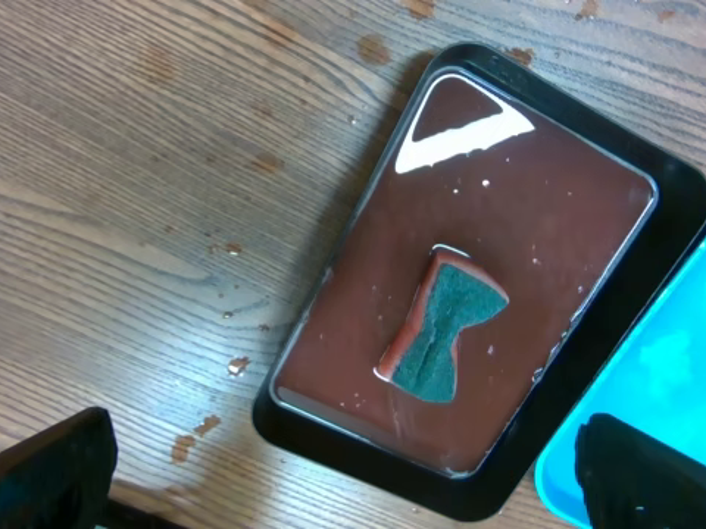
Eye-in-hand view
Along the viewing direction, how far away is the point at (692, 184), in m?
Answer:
Approximately 0.284 metres.
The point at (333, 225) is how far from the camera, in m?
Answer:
Close to 0.314 metres.
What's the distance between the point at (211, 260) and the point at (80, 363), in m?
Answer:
Roughly 0.123 metres.
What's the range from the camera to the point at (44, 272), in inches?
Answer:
About 12.4 inches.
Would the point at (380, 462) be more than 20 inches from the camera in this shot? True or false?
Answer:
false
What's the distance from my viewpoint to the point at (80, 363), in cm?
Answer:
Maybe 33.4 centimetres.
